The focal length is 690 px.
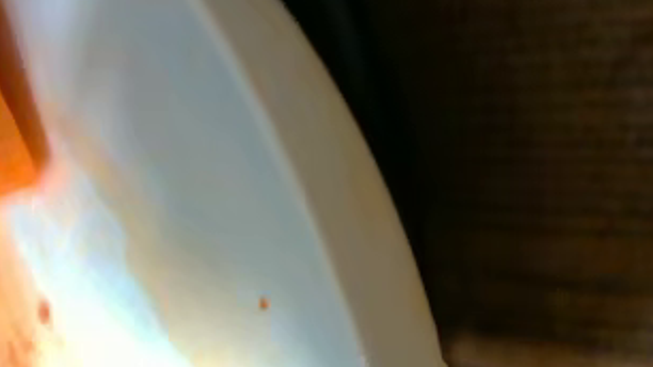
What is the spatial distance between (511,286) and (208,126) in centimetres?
5.7

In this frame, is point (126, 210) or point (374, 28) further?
point (126, 210)

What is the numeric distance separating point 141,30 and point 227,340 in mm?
57

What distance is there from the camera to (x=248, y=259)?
4.83 inches

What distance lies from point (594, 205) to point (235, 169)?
0.058m

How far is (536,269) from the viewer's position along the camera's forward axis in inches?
4.18

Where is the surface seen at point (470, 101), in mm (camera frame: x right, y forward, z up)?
(23, 108, 13)

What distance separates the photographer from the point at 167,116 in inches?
5.08

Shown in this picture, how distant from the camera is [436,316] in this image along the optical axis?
0.395ft

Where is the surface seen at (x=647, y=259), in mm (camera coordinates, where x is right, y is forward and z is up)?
(46, 94, -11)

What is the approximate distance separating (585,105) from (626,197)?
0.047ft

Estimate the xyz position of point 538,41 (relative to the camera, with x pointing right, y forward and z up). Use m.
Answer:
(0.031, 0.099, 0.021)

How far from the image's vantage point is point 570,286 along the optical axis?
0.103m

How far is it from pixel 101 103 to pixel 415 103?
0.063m

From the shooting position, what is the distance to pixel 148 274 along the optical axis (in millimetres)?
145

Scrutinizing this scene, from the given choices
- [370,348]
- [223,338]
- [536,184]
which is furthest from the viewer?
[223,338]

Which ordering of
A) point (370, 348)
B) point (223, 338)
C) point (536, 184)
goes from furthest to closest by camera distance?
point (223, 338) → point (536, 184) → point (370, 348)

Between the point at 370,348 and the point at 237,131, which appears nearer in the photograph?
the point at 370,348

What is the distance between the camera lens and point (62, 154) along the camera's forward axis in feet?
0.506

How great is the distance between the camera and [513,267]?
0.356ft

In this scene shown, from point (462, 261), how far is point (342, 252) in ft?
0.129

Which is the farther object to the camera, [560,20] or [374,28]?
[374,28]

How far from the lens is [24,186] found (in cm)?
16.1
